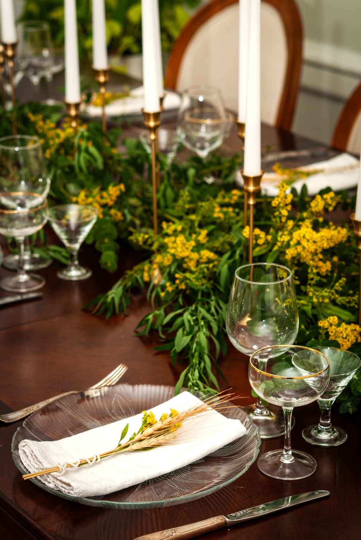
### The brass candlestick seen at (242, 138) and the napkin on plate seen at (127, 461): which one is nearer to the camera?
the napkin on plate

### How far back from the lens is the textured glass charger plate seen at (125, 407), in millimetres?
1406 millimetres

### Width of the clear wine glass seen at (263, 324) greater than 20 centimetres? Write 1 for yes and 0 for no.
0

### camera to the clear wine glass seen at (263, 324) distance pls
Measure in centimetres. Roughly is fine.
136 centimetres

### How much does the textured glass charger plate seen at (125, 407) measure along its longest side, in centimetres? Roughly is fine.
26 centimetres

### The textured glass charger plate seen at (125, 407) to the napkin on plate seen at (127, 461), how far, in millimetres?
126 millimetres

